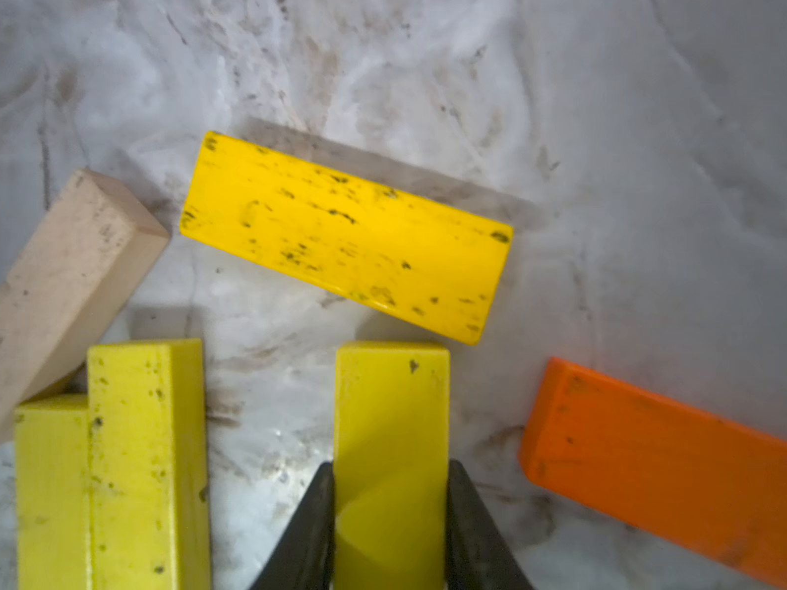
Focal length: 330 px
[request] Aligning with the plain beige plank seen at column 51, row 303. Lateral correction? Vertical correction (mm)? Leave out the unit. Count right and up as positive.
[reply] -110, 36
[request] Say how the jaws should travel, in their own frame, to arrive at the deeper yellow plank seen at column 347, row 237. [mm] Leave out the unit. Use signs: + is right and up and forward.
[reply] -12, 60, 23
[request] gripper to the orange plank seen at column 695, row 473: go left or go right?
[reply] right
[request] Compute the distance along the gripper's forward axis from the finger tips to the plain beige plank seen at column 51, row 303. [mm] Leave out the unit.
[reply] 31
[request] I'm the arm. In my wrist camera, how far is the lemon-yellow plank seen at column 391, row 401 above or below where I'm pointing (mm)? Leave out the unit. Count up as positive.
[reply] 29
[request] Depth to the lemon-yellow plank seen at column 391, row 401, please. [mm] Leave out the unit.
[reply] 82
